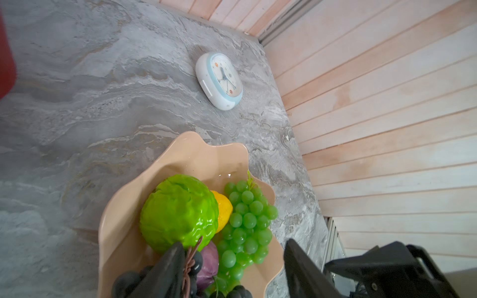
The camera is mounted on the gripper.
Query: In a camera coordinate system whose z axis points into the scene, would the yellow fruit @ [223, 208] sit at a higher z than the bumpy lime-green ball @ [179, 214]? Format: JSON
Result: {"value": "yes"}
Query: If pixel size alone were used to judge real size, would that method underestimate or overestimate the white clock @ [219, 80] relative to the bumpy lime-green ball @ [179, 214]? Format: JSON
Result: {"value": "underestimate"}
